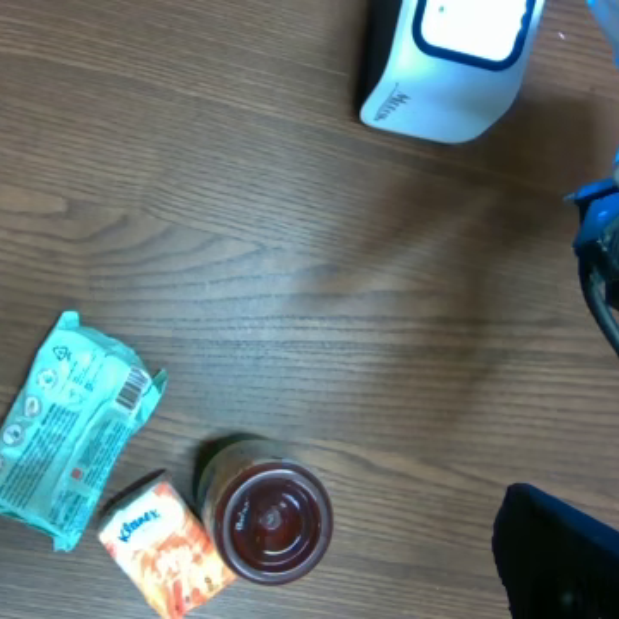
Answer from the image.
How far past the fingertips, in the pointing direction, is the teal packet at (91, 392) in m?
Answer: about 0.208 meters
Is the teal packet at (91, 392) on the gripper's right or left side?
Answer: left
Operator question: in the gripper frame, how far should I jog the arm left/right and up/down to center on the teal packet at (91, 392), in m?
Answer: left: 0.082 meters / down: 0.119 meters
